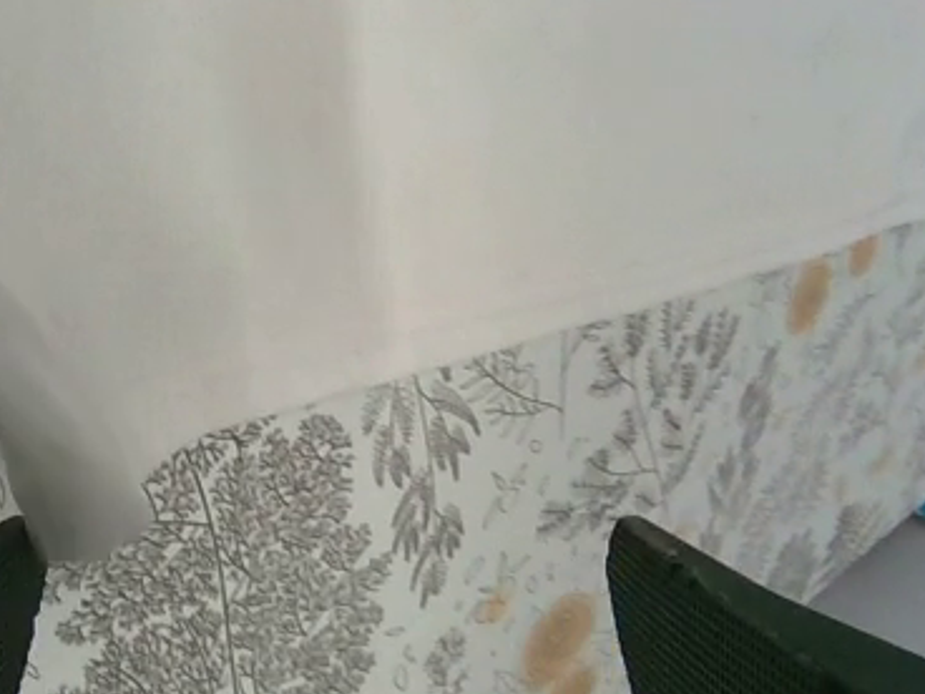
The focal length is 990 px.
The separation between the fingertips and the white cloth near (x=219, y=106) measures 8.0 cm.
